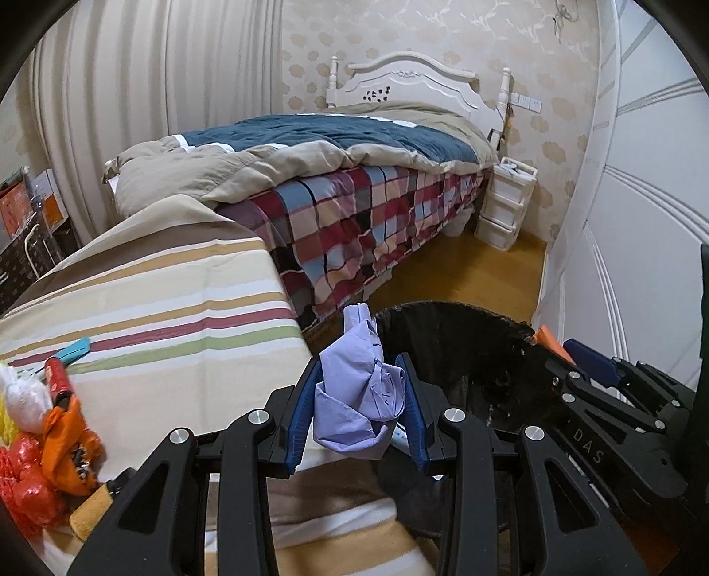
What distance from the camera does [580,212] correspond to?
0.917m

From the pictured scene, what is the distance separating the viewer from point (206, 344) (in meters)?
0.171

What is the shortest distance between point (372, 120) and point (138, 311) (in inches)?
62.13

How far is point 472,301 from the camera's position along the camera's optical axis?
1.208 meters

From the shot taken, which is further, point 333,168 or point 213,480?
point 333,168

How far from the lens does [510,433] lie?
6.9 centimetres

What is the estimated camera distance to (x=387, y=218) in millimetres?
770

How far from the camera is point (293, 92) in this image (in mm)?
1956

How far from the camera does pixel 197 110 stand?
1.372 metres

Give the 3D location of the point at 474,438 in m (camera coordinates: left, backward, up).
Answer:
(-0.033, -0.064, -0.040)

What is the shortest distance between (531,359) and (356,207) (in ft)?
1.662

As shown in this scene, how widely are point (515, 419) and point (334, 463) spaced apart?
0.922ft

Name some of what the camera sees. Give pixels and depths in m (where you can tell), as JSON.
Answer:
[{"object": "bed", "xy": [354, 199], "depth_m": 0.612}, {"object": "red tube", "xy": [58, 377]}, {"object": "black-lined trash bin", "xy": [465, 319], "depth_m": 0.326}, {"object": "crumpled lilac wrapper", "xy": [359, 398], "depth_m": 0.100}, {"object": "table", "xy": [155, 310], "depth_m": 0.190}]

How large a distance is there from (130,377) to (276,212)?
375 millimetres

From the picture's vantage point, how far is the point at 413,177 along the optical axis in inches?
31.50

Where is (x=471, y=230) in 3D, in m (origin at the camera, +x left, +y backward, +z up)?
(-0.788, -1.709, 0.459)

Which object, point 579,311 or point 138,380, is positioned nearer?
point 138,380

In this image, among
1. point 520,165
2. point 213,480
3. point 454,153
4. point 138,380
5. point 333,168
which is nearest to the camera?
point 213,480
